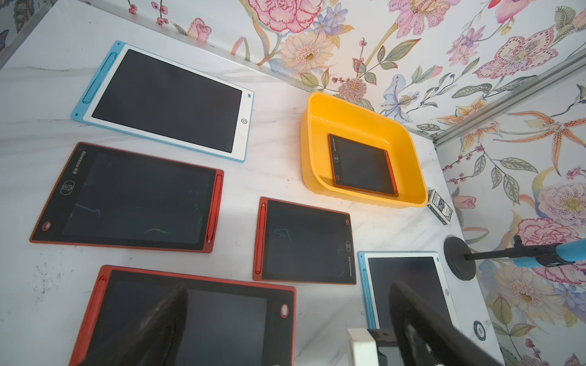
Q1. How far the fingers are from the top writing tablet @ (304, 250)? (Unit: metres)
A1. 0.324

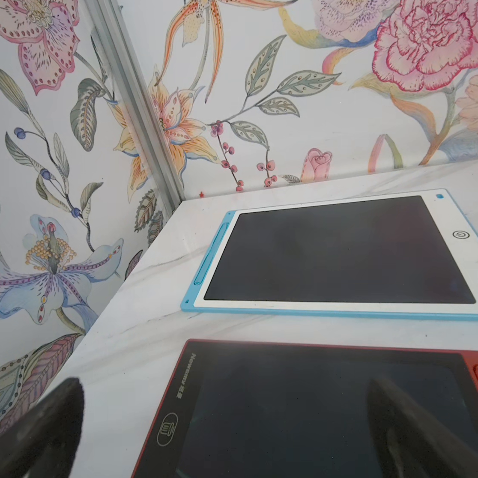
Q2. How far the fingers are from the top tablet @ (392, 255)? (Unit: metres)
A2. 0.247

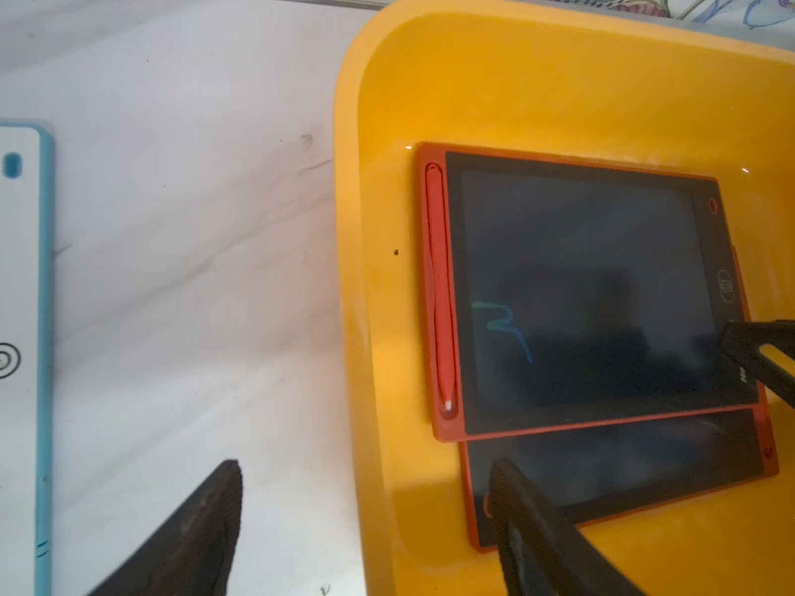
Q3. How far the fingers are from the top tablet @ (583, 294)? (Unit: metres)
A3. 0.160

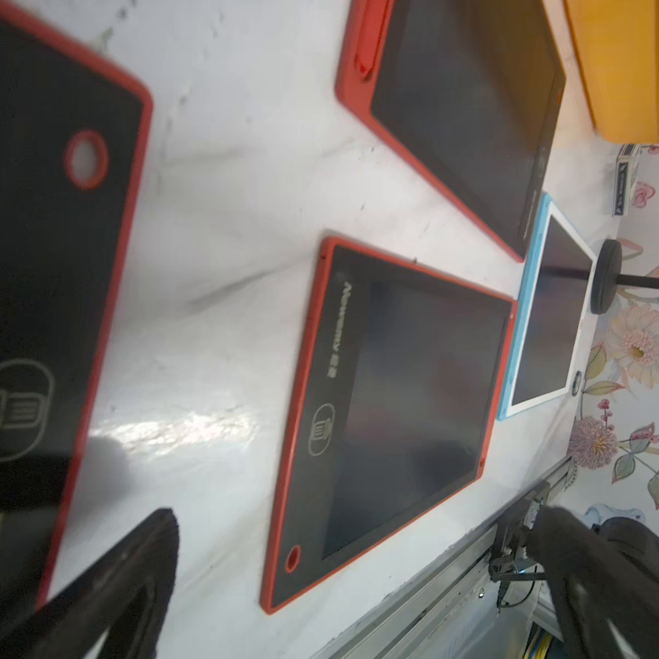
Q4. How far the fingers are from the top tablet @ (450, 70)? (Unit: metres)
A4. 0.185

